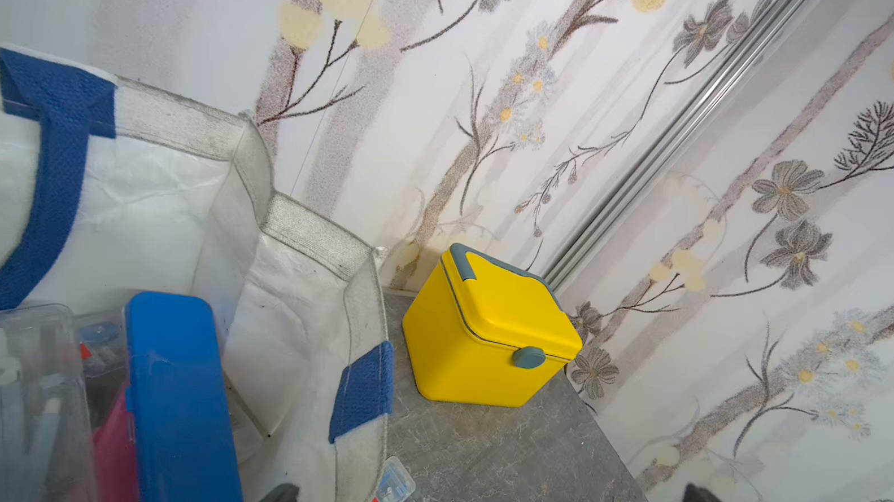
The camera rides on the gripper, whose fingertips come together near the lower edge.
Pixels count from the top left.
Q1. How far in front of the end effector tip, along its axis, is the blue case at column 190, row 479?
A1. around 8.7 centimetres

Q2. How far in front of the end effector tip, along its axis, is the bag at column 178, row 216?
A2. around 18.1 centimetres

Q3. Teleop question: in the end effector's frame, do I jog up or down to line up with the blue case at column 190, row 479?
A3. down

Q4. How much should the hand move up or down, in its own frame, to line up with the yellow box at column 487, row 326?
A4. down: 14.8 centimetres

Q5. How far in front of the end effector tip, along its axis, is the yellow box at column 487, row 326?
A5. around 30.8 centimetres

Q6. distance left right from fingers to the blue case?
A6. left: 17.6 centimetres

